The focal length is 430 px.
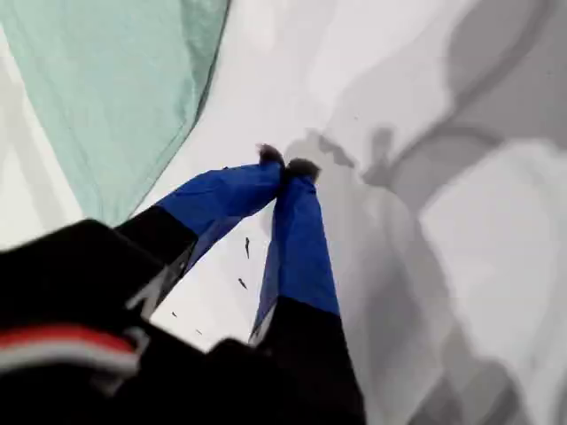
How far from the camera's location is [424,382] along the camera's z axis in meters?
0.157

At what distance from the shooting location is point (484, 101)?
128 mm

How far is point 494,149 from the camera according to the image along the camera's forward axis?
12.9cm

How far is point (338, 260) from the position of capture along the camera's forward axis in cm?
17.0

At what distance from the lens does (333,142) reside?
0.162m

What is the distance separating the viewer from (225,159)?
201 mm

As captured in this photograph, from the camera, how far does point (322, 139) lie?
0.541 feet

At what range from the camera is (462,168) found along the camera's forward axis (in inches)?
5.35

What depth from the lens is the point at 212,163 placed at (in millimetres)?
207
